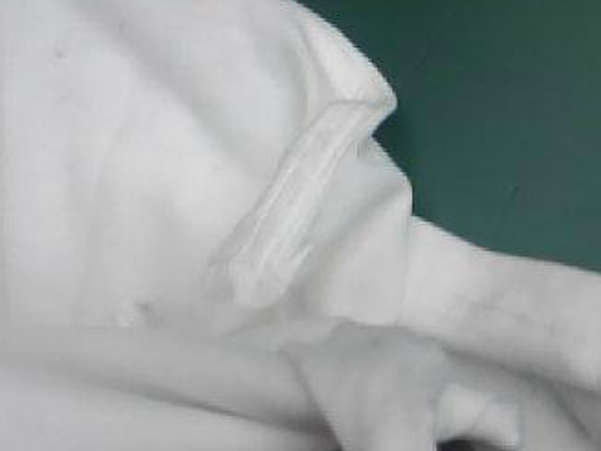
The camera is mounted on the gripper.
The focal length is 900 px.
As far as I can tell, the hem strip at (x=297, y=215) is 0.199 m from the camera.
As far as I can tell, the spot at pixel (x=22, y=52) is 0.229 m from the camera.
As far as I can tell, the spot at pixel (x=39, y=202) is 0.216 m from the camera.
As far as I can tell, the spot at pixel (x=482, y=76) is 0.235 m from the camera.
As far as I can tell, the spot at pixel (x=176, y=286) is 0.205 m from the camera.
As far as I can tell, the spot at pixel (x=332, y=156) is 0.203 m from the camera.
